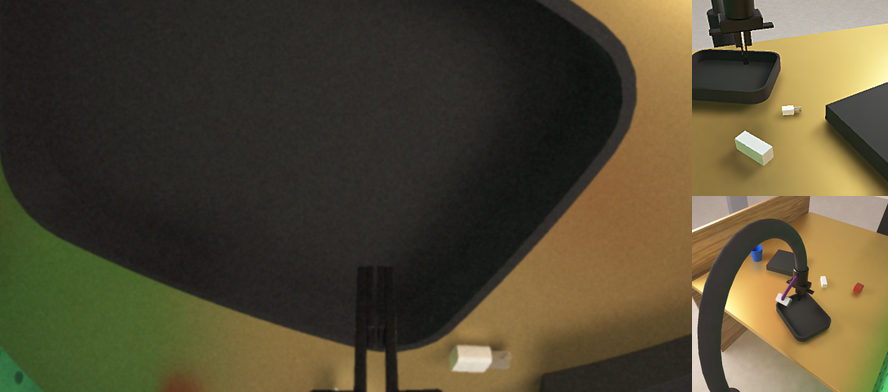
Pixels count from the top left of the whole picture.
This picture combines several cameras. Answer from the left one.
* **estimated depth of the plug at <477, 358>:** 246 millimeters
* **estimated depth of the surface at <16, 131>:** 152 millimeters
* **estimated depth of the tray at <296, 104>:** 159 millimeters
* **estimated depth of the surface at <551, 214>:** 146 millimeters
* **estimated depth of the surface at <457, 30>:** 136 millimeters
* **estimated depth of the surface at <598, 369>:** 264 millimeters
